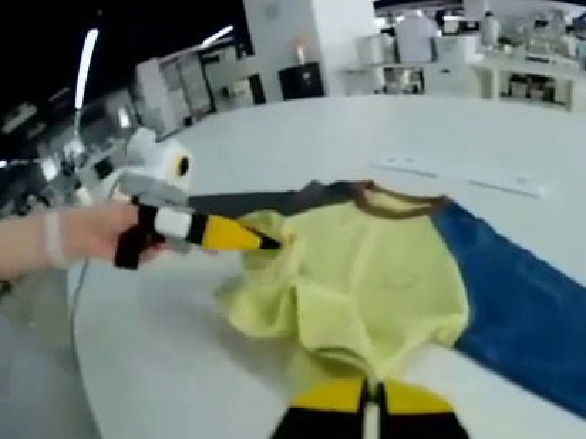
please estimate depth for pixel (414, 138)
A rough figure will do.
0.59 metres

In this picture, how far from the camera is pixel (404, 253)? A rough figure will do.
0.30 metres

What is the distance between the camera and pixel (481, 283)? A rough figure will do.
0.24 metres

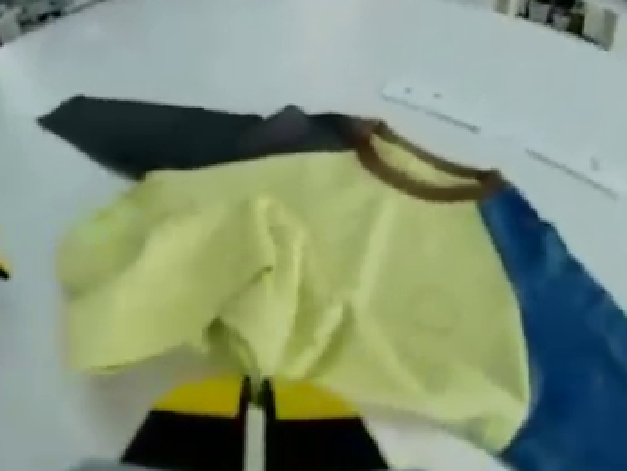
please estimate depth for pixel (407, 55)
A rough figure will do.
0.52 metres

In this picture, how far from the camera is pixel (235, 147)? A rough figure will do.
0.35 metres

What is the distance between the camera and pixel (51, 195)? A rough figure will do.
0.31 metres

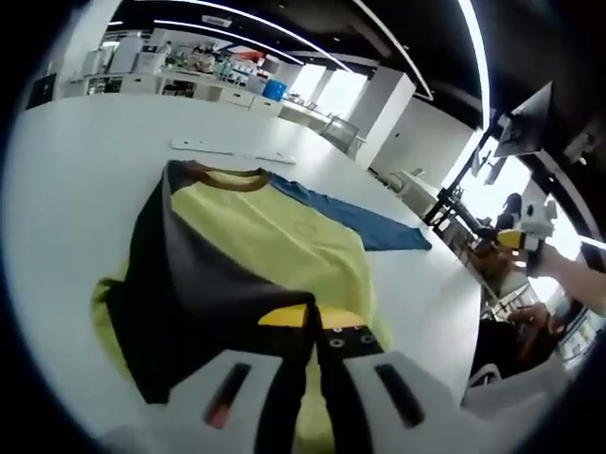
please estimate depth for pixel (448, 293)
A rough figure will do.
0.33 metres

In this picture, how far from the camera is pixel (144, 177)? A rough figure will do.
0.20 metres

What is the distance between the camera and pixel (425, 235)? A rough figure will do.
0.54 metres

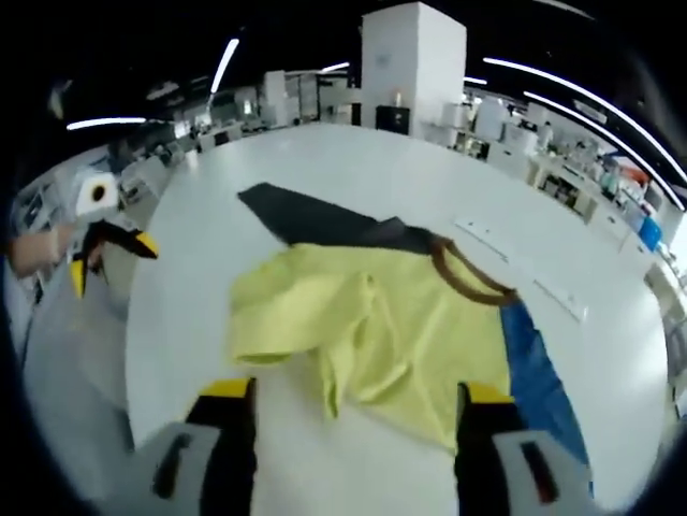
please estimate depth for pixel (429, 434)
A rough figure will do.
0.14 metres

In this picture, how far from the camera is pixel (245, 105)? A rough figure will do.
3.94 metres

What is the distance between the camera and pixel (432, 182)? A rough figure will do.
0.52 metres

